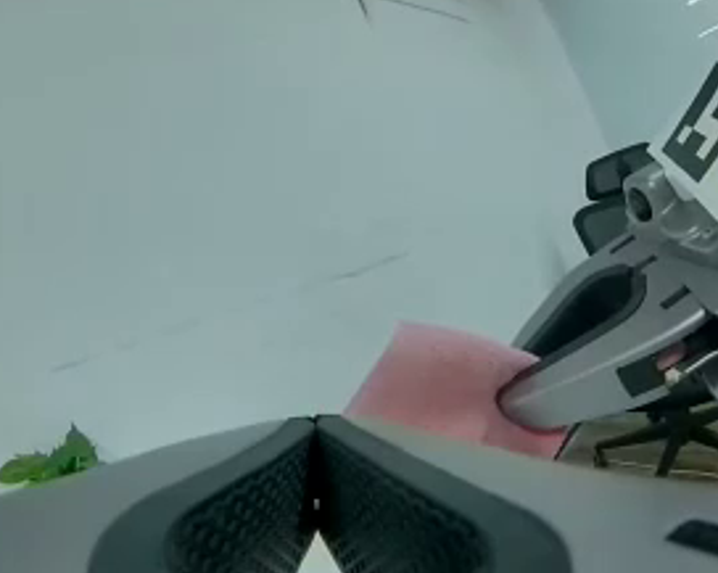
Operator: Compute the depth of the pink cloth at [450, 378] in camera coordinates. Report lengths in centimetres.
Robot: Roughly 19.3 centimetres from the viewpoint.
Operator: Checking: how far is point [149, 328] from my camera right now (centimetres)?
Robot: It's 78.1 centimetres away.
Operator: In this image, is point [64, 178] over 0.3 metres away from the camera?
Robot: yes
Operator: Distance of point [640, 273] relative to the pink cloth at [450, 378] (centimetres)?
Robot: ~10.4 centimetres
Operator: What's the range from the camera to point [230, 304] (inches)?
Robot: Around 35.6 inches.
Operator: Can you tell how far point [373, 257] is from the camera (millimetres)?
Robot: 1194 millimetres or so.
